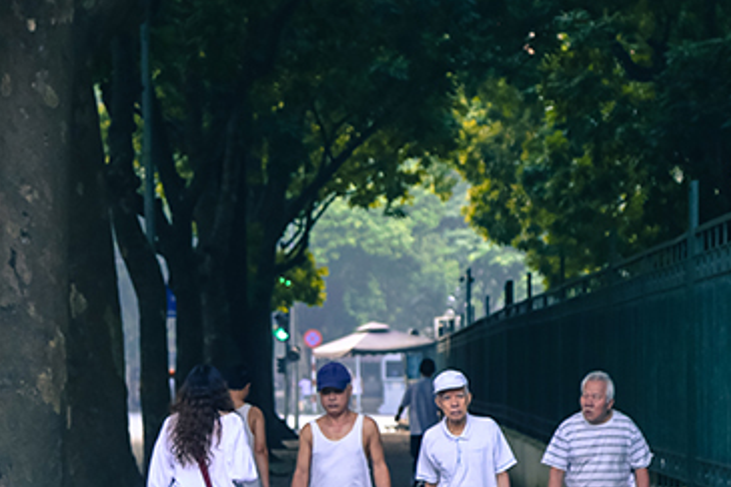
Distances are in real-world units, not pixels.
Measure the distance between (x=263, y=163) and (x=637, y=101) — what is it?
376 inches

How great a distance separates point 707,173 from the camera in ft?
73.3

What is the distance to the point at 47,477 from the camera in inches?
381

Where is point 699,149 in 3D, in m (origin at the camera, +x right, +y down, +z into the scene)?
(4.11, -1.15, 21.65)

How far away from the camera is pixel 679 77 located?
20.7 metres

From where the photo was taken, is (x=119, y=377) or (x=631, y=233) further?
(x=631, y=233)

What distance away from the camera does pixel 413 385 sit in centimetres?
2132

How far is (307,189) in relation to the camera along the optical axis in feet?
106

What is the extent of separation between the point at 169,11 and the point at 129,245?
17.4 feet

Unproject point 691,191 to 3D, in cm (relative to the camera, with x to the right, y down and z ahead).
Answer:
(200, -32, 1077)

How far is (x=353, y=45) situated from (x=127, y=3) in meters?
15.8

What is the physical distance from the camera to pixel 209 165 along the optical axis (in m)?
20.2

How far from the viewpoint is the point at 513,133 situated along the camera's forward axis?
38088mm

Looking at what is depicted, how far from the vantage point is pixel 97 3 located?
10.5 meters

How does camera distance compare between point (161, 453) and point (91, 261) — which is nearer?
point (161, 453)

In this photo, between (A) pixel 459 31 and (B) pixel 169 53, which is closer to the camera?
(B) pixel 169 53

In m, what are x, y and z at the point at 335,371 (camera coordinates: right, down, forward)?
(-0.16, 0.69, 9.40)

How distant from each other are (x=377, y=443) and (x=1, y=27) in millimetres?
3210

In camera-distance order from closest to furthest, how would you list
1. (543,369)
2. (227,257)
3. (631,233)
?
(543,369) → (227,257) → (631,233)

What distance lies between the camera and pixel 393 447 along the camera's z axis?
38.4m

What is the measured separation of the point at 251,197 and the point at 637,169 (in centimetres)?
1144

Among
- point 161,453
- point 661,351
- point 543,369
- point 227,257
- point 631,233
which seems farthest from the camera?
point 631,233

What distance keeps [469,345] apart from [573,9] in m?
6.60
